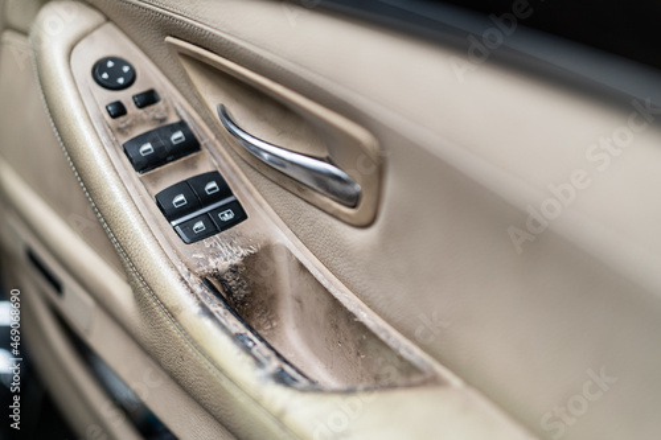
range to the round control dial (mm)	671
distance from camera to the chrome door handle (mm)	598
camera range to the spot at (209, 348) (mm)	583
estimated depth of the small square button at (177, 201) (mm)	631
